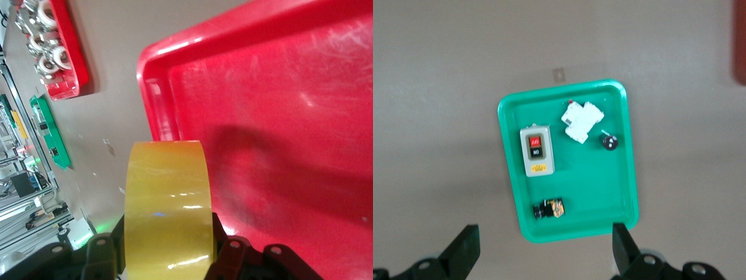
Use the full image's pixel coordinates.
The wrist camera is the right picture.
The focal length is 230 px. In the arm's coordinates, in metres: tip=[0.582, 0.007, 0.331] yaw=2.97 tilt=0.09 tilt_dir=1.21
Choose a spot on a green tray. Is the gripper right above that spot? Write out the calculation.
Green tray: pixel (618, 175)
Spot straight below the gripper: (559, 143)
Error right in the image: about 0.130 m
Error up in the image: about -0.075 m
Image right, in the arm's axes = (cos(yaw), sin(yaw)) = (cos(2.97), sin(2.97)) = (-0.985, 0.171)
Image up, in the arm's axes = (-sin(yaw), cos(yaw)) = (-0.171, -0.985)
Move = error right * image right + error up * image up = 0.130 * (-0.985, 0.171) + (-0.075) * (-0.171, -0.985) = (-0.115, 0.096) m
New position = tip + move = (0.582, 0.007) + (-0.115, 0.096) = (0.467, 0.103) m
Distance to move = sqrt((-0.115)^2 + 0.096^2) = 0.150 m
Lined up (within 0.02 m)? 0.150 >= 0.02, so no
